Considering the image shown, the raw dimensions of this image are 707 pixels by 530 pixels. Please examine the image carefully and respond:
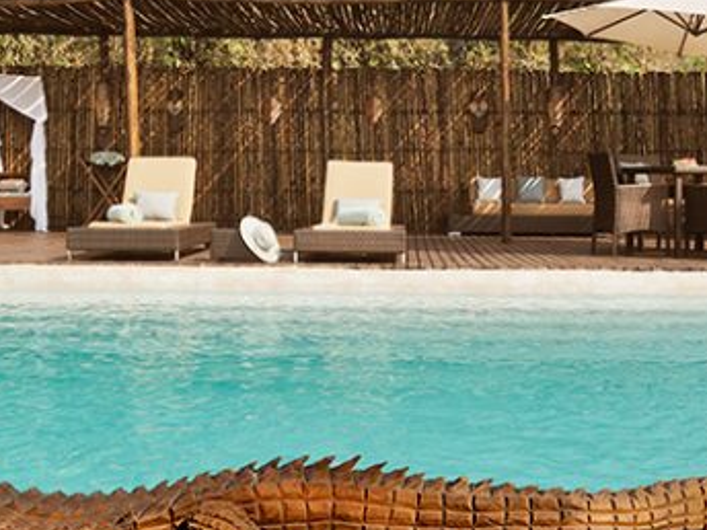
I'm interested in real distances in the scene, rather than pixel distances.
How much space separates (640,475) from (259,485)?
8.04ft

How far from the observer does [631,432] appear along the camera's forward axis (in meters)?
4.93

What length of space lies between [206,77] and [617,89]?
4960mm

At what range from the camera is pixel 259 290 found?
8.37 m

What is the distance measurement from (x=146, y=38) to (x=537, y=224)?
5.98 metres

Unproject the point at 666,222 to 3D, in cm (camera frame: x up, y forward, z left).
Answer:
(37, 991, -268)

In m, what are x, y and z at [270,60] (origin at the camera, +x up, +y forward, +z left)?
(3.00, 16.42, 1.22)

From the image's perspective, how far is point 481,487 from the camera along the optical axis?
7.83ft

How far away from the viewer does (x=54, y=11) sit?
11.7 m

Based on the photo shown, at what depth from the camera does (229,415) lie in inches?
203

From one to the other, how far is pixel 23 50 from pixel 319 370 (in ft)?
42.2

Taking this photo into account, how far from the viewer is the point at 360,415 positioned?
5152 mm

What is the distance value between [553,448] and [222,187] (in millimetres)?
9478

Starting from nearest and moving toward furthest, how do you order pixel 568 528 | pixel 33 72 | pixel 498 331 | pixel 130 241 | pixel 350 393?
1. pixel 568 528
2. pixel 350 393
3. pixel 498 331
4. pixel 130 241
5. pixel 33 72

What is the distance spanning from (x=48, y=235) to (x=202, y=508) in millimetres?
11035

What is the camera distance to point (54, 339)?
265 inches

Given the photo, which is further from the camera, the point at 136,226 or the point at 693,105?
the point at 693,105

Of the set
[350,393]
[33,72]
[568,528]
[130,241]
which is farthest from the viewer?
[33,72]

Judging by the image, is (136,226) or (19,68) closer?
(136,226)

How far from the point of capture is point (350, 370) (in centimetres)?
605

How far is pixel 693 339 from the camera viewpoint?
691cm

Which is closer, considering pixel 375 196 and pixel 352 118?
pixel 375 196

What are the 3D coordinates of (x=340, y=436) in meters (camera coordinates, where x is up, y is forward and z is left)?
(-0.73, 4.85, 0.06)
